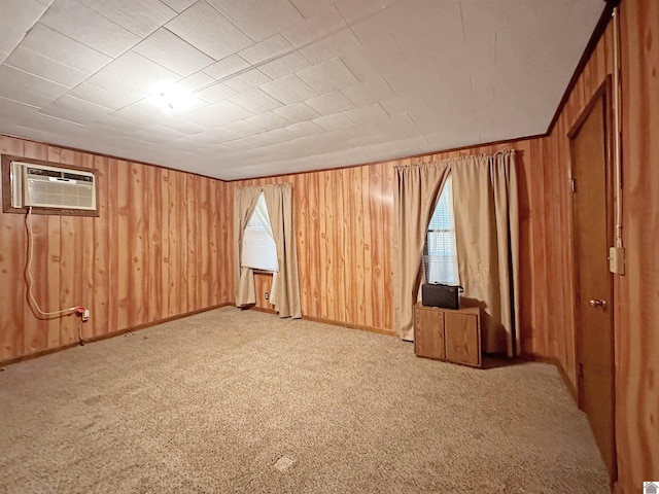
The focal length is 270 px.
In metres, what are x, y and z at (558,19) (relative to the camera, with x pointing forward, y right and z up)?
(1.29, 1.08, 1.07)

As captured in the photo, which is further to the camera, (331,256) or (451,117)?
(331,256)

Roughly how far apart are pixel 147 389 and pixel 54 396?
27.5 inches

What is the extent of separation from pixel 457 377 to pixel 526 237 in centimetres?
163

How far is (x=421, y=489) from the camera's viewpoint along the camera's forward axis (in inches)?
53.8

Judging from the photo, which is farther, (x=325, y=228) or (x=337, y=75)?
(x=325, y=228)

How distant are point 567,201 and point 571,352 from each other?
1.21m

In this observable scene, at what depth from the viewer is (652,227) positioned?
0.99 m

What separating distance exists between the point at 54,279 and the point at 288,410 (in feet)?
10.2

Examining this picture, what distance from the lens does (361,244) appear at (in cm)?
385

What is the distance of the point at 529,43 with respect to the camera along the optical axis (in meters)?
1.45

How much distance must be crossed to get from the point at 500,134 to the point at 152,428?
385cm

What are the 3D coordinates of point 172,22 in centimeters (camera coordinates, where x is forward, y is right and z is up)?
(128, -74, 105)

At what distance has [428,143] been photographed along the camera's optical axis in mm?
3021

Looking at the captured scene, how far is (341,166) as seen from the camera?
154 inches

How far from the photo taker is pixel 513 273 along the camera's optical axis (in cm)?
285

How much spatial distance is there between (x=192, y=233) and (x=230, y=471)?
3.80m

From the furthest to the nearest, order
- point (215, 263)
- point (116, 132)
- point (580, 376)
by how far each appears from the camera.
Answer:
point (215, 263), point (116, 132), point (580, 376)

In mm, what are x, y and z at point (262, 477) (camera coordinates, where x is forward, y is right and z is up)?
(1440, -355, -1210)

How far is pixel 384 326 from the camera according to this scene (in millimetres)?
3674

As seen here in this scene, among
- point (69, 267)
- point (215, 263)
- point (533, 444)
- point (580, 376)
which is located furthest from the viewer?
point (215, 263)

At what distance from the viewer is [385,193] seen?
144 inches

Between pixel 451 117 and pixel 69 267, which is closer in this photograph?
pixel 451 117
